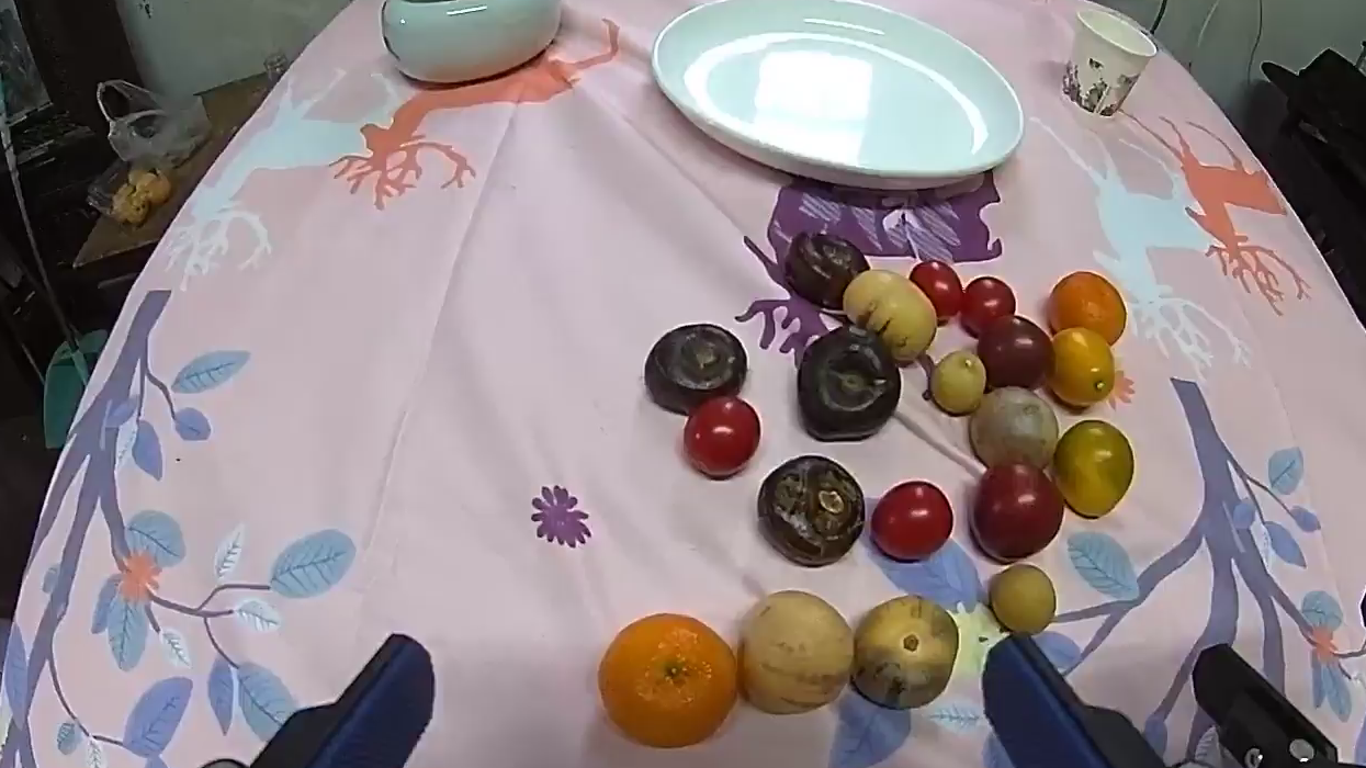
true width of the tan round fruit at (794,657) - 4 centimeters
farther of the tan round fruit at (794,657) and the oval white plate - the oval white plate
